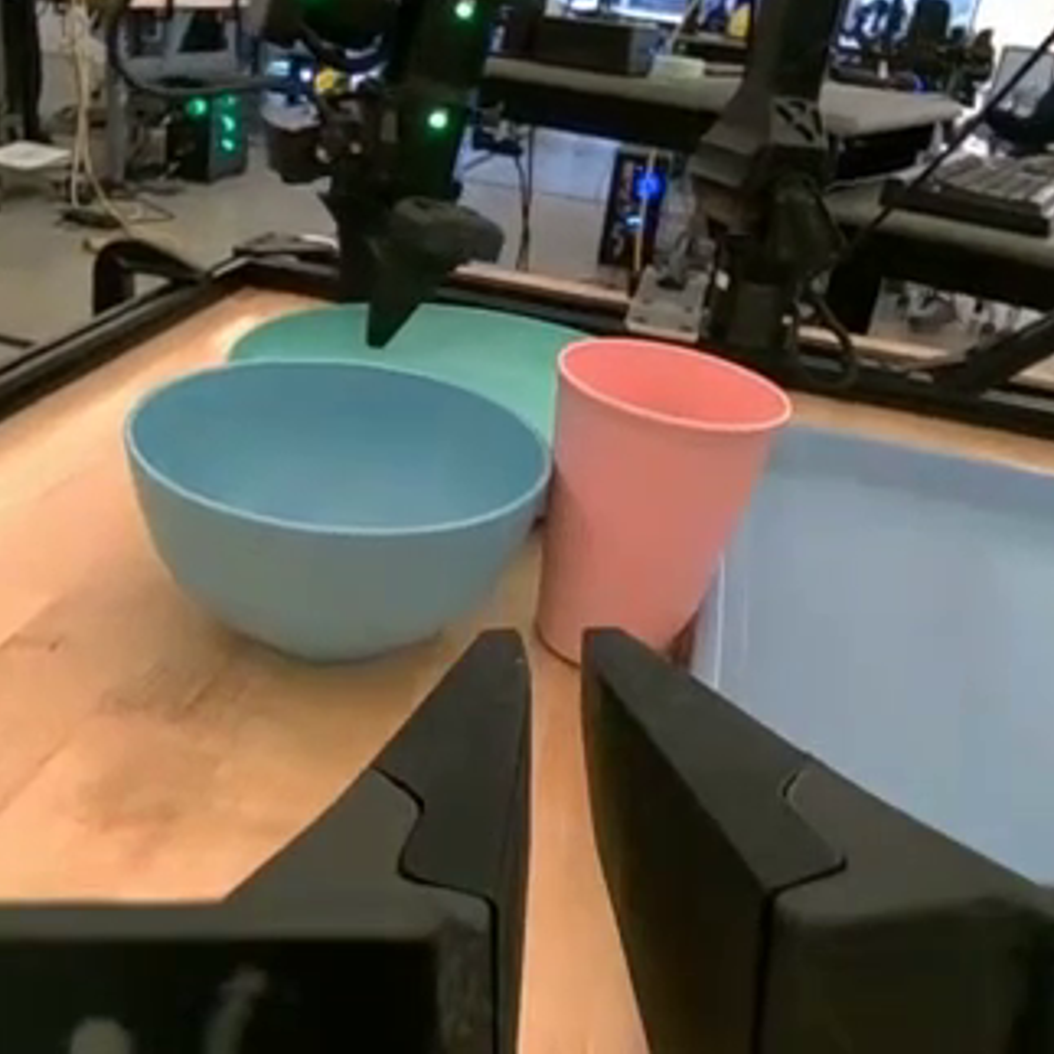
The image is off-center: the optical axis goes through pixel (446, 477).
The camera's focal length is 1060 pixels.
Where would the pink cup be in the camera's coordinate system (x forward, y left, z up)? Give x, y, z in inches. (13.9, -2.9, -0.1)
